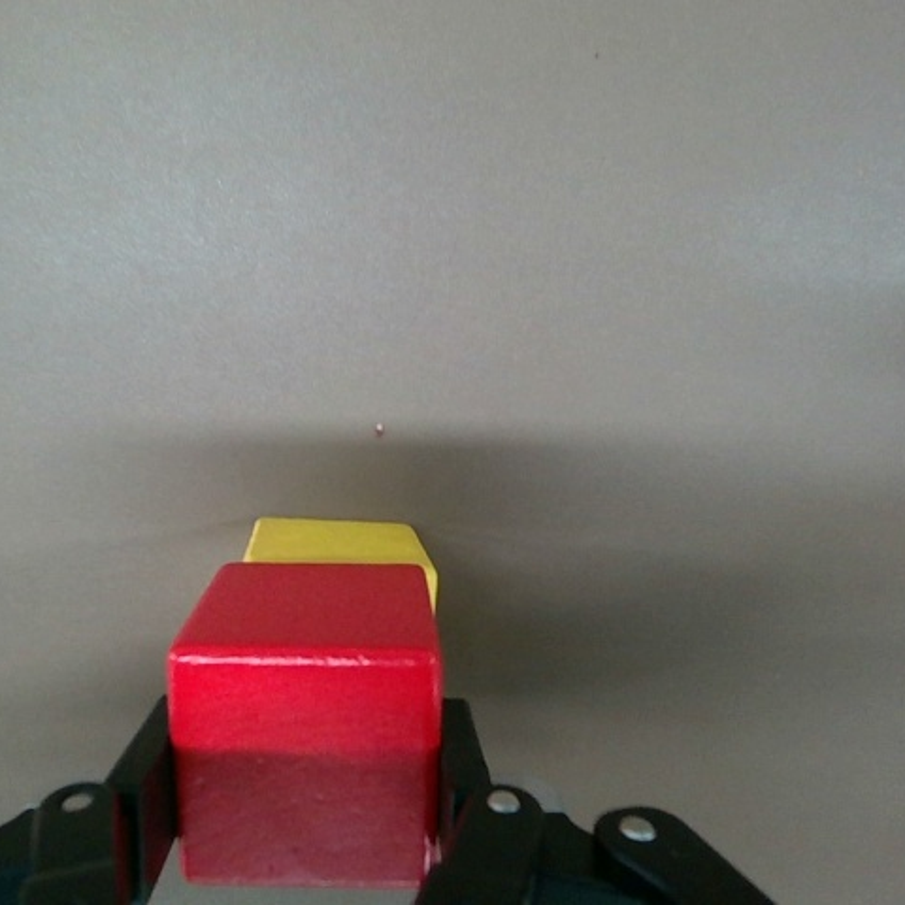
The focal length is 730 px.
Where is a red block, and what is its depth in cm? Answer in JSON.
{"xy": [302, 668], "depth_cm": 13.3}
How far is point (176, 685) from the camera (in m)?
0.134
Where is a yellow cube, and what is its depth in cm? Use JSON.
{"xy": [281, 538], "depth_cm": 21.3}
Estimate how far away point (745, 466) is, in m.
0.239
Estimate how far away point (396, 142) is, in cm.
21.5
